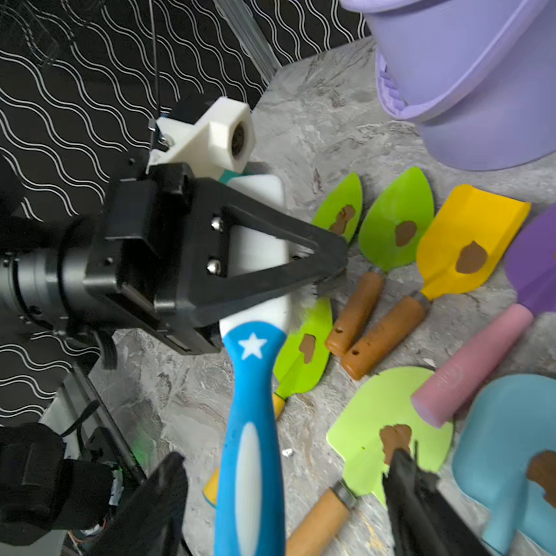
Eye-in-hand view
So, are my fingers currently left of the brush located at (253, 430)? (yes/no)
no
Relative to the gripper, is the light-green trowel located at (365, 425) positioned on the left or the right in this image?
right
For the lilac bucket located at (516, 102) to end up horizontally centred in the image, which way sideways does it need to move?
left
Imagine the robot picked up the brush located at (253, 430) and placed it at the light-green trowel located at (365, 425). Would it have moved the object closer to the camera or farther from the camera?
farther
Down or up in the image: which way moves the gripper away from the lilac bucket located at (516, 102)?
down
